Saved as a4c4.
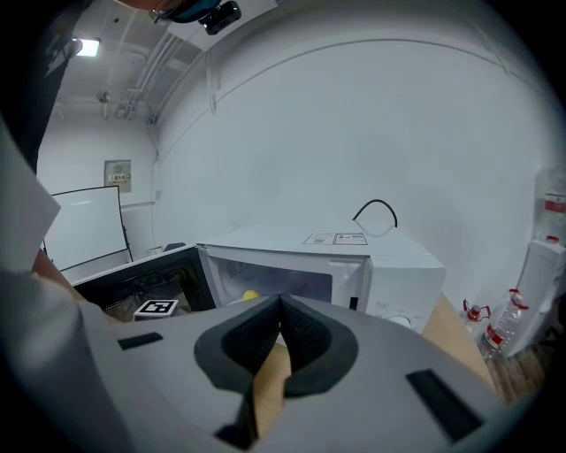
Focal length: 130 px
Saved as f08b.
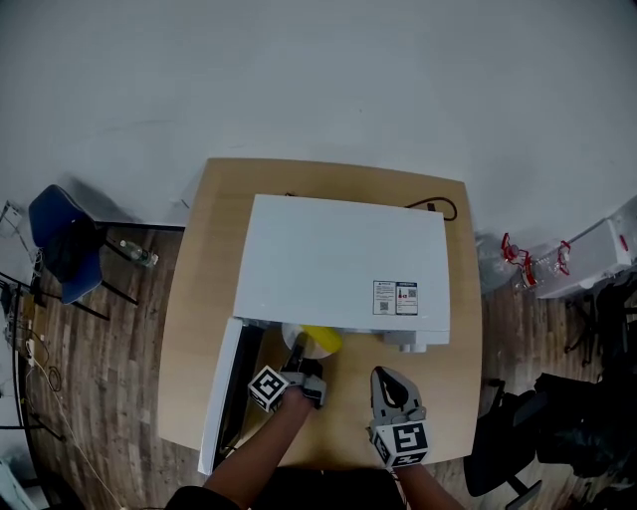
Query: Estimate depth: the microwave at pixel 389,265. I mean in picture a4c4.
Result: 9.9cm.
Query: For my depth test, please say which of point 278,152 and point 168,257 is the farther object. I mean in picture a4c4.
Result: Point 278,152.
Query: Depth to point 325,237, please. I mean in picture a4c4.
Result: 21.0cm.
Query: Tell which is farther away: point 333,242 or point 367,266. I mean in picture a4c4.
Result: Point 333,242.
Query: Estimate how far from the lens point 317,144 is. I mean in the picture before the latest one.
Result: 59.8cm.
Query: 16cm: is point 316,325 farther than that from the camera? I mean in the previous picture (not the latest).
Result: Nope.
